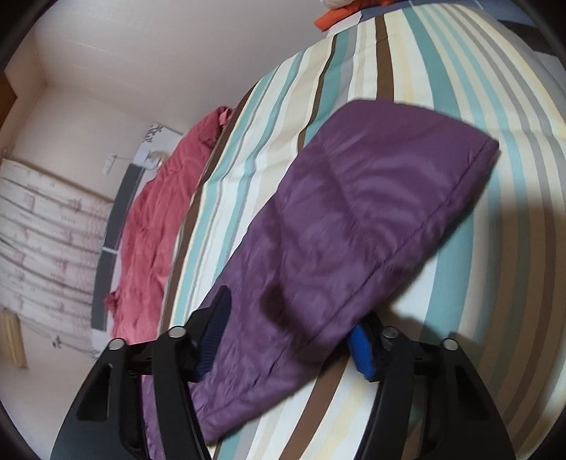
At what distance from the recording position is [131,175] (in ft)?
5.73

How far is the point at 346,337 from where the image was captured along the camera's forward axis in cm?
8.8

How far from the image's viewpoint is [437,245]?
7.8 centimetres

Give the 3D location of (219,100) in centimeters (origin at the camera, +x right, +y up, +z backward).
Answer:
(-50.1, 105.9, -139.9)

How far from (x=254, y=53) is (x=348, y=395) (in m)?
1.36

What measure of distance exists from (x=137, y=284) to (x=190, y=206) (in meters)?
0.51

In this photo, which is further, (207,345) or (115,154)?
(115,154)

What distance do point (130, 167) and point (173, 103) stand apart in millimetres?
793

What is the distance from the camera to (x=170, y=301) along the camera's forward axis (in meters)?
0.29

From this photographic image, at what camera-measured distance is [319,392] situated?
0.09 meters

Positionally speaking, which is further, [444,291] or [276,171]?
[276,171]

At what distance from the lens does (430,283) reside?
0.07m

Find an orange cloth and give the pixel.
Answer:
(336, 15)

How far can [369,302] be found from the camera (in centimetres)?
7.8

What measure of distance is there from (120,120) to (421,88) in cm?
270.2

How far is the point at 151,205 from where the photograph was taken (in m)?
0.86

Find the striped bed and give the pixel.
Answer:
[495,247]

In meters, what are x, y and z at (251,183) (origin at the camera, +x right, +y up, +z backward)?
(-0.032, 0.052, -0.207)
